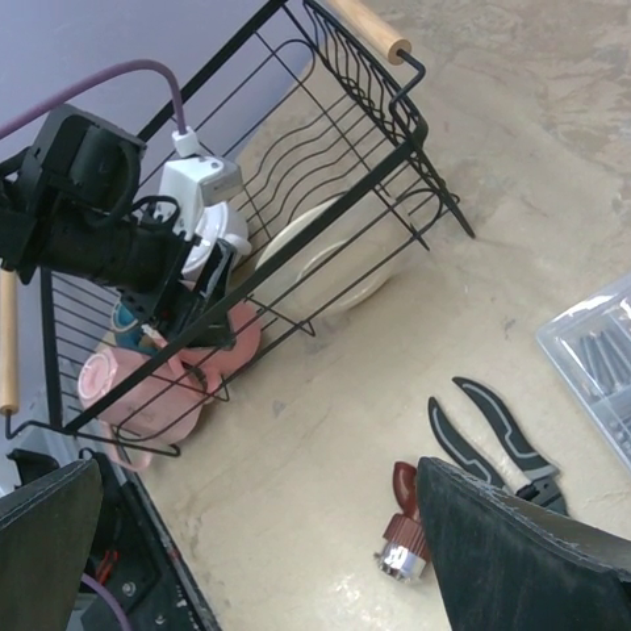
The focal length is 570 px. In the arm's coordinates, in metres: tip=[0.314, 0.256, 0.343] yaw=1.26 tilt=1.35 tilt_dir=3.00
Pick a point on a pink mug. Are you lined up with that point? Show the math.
Pink mug: at (164, 397)
Spot straight below the gripper: (562, 586)
Gap right in the picture ≈ -0.300 m
Gap up in the picture ≈ 0.191 m
Picture right, in the arm's axes = (cos(yaw), sin(yaw)) = (cos(1.26), sin(1.26)) = (0.306, 0.952)
Picture up, in the arm's axes = (-sin(yaw), cos(yaw)) = (-0.952, 0.306)
Move = gap right × picture right + gap up × picture up = -0.300 × (0.306, 0.952) + 0.191 × (-0.952, 0.306) = (-0.274, -0.227) m
Goal = tip + move = (0.314, 0.256) + (-0.274, -0.227) = (0.040, 0.029) m
Length of the move = √((-0.274)² + (-0.227)²) = 0.356 m
Lined up (within 0.02 m)? 0.356 ≥ 0.02, so no
